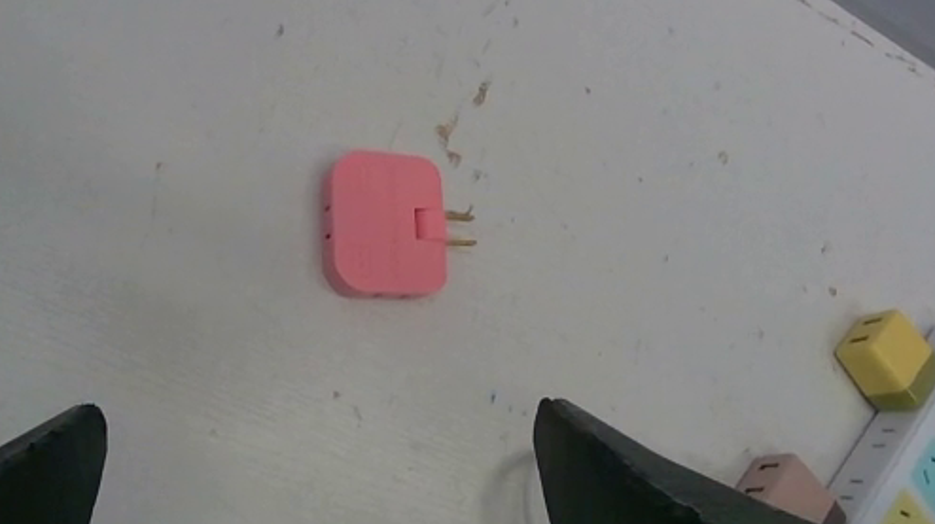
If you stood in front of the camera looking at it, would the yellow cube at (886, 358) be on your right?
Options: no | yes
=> no
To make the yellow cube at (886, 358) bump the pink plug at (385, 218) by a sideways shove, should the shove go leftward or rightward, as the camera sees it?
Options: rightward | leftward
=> leftward
